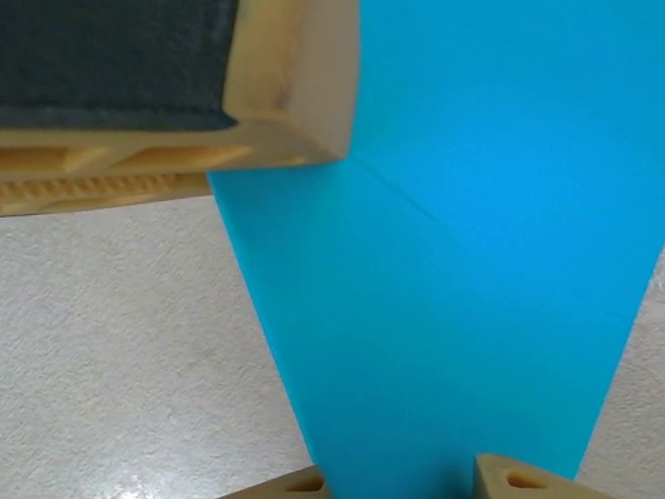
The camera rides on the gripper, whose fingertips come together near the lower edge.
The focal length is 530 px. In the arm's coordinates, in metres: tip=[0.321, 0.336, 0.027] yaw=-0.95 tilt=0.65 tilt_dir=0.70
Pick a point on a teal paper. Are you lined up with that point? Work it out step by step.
Teal paper: at (448, 279)
Spot straight below the gripper: (417, 481)
Gap right in the image ≈ 0.006 m
Gap up in the image ≈ 0.035 m
Image right, in the arm's axes = (cos(yaw), sin(yaw)) = (cos(-0.95), sin(-0.95)) = (0.582, -0.813)
Image up, in the arm's axes = (-sin(yaw), cos(yaw)) = (0.813, 0.582)
Move = gap right × image right + gap up × image up = 0.006 × (0.582, -0.813) + 0.035 × (0.813, 0.582) = (0.032, 0.015) m
Target = tip + move = (0.321, 0.336) + (0.032, 0.015) = (0.353, 0.351) m
Distance to move = √(0.032² + 0.015²) = 0.035 m
Lined up (within 0.02 m)? 0.035 ≥ 0.02, so no
